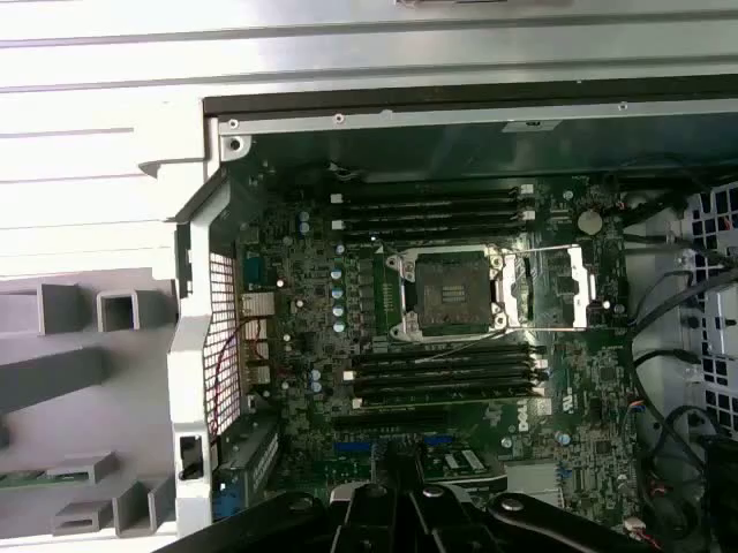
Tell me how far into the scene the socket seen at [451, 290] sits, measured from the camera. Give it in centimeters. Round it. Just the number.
36
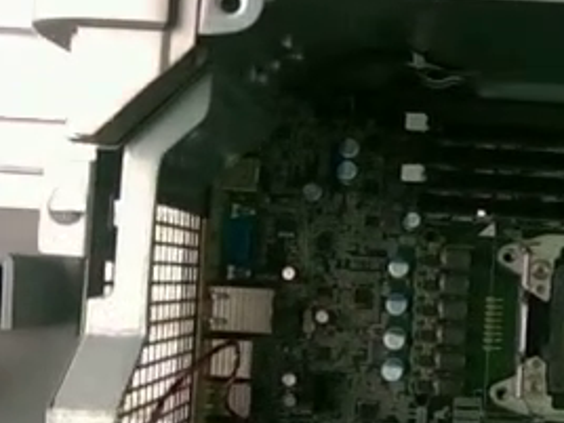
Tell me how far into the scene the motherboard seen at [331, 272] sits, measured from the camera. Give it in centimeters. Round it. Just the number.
34
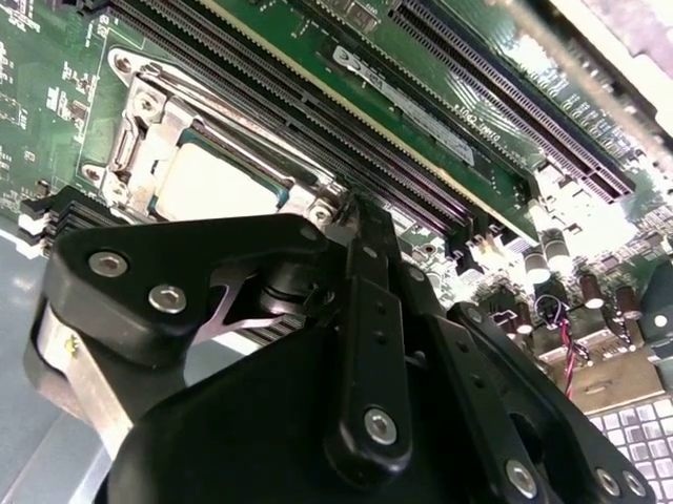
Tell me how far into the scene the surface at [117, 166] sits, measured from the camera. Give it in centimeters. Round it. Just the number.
16
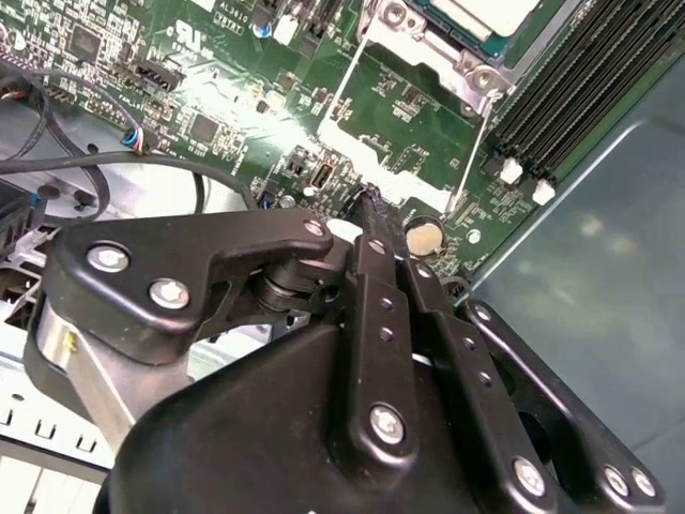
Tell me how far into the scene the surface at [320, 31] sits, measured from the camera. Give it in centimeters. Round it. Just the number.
17
